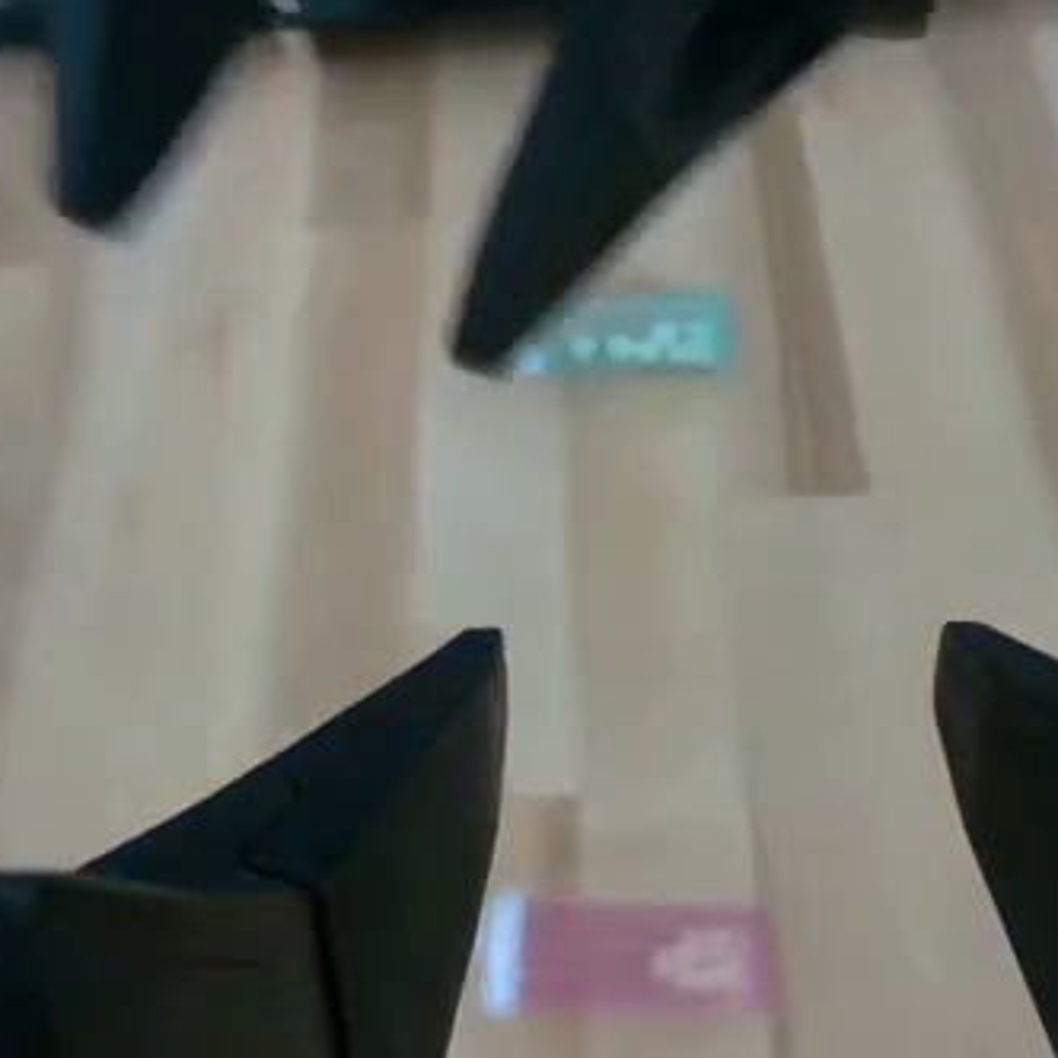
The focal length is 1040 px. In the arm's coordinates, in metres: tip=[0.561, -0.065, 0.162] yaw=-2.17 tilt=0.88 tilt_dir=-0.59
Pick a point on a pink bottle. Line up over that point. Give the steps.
Pink bottle: pixel (616, 954)
Going straight down, the gripper lands at: (684, 911)
Error right in the image ≈ -0.015 m
Error up in the image ≈ -0.009 m
Image right, in the arm's axes = (cos(yaw), sin(yaw)) = (cos(-2.17), sin(-2.17)) = (-0.564, -0.826)
Image up, in the arm's axes = (-sin(yaw), cos(yaw)) = (0.826, -0.564)
Move = error right * image right + error up * image up = -0.015 * (-0.564, -0.826) + (-0.009) * (0.826, -0.564) = (0.001, 0.017) m
Goal = tip + move = (0.561, -0.065) + (0.001, 0.017) = (0.562, -0.048) m
Length of the move = sqrt(0.001^2 + 0.017^2) = 0.017 m
Already lined up (within 0.02 m)? 0.017 < 0.02, so yes
